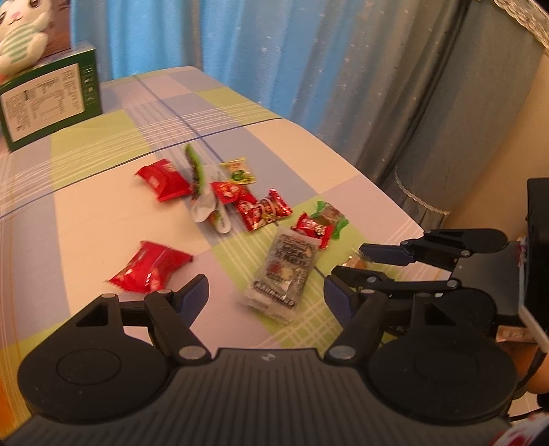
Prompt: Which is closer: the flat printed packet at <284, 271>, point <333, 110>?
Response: The flat printed packet at <284, 271>

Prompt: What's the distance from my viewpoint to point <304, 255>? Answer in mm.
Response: 219 mm

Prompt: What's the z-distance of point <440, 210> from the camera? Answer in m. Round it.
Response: 1.04 m

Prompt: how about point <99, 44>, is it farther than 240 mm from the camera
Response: Yes

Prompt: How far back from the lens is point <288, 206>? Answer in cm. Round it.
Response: 29 cm

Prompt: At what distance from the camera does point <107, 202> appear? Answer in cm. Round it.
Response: 24 cm

